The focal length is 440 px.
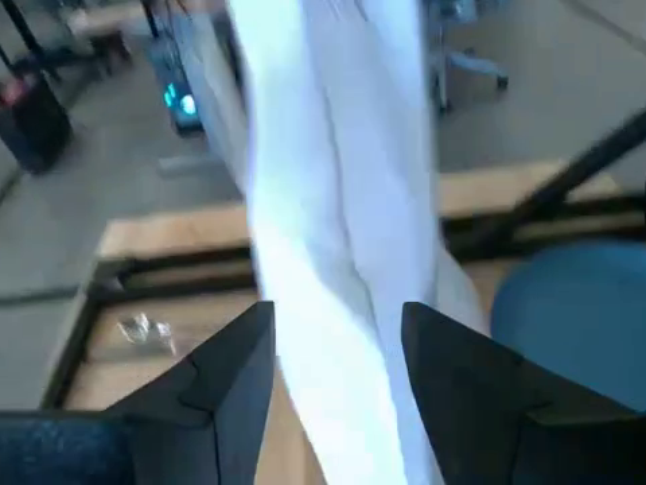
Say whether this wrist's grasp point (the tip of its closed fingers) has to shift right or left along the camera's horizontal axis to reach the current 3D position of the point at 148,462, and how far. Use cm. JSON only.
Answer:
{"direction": "left", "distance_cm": 1.9}

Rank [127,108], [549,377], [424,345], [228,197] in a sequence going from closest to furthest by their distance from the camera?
[549,377] → [424,345] → [228,197] → [127,108]

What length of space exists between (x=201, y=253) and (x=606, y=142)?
20.71 inches

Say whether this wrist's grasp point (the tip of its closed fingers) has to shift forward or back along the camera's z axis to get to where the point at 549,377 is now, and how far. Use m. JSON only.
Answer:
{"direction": "back", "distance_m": 0.041}

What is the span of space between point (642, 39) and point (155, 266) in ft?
10.112

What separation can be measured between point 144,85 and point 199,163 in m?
1.373

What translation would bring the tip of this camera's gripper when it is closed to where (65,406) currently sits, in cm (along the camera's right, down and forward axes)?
(-30.7, 17.2, 38.1)

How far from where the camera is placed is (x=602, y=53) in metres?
2.536

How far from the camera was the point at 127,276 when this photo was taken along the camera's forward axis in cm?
62.1

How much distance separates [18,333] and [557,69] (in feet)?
9.734

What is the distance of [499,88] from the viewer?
95.38 inches

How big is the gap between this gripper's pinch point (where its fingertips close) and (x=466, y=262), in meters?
0.492

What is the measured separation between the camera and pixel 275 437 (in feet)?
1.433

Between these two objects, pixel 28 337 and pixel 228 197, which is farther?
pixel 228 197

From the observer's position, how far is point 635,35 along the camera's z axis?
2622 mm

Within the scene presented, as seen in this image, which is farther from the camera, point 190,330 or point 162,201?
point 162,201

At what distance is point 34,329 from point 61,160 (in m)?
1.333

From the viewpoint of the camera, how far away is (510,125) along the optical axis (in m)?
2.158

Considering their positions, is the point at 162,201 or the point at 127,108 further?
the point at 127,108

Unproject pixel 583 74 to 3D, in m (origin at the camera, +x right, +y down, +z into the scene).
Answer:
(1.399, -0.902, 2.400)

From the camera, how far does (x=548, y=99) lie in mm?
2276

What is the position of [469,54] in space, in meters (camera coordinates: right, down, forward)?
(0.894, -1.155, 2.721)

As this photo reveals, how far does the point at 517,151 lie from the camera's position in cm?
200.4

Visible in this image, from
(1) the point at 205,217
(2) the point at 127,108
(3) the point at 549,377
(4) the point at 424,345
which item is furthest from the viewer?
(2) the point at 127,108

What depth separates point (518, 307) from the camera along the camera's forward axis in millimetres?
488

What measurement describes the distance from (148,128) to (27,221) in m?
0.924

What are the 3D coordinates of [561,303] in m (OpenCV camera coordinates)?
(0.264, 0.068, 0.492)
